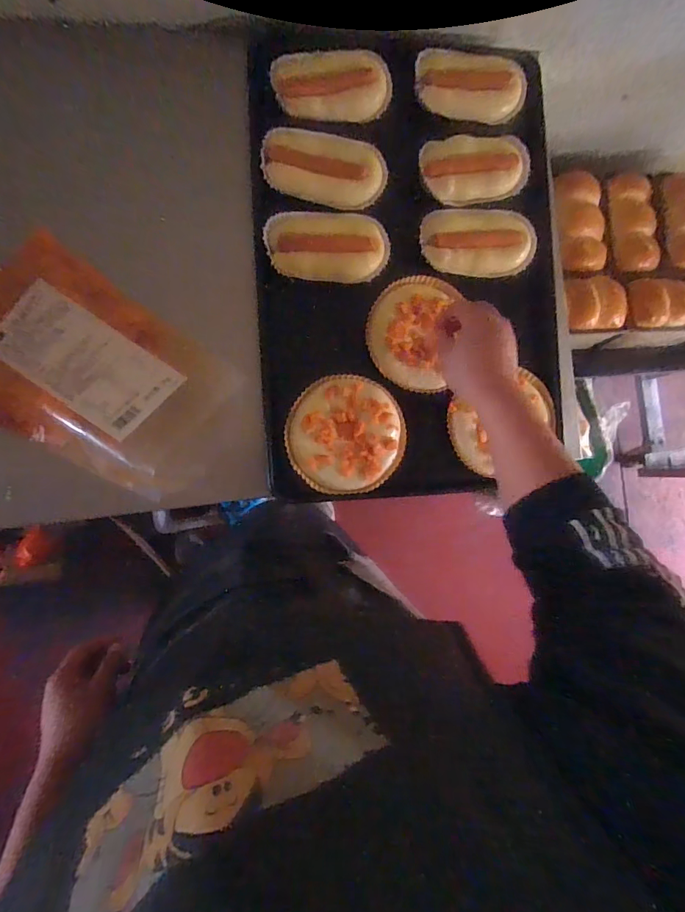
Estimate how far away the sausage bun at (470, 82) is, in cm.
58.8
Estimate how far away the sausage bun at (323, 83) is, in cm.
56.5
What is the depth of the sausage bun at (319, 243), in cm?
56.7
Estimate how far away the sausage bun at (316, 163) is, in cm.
56.2
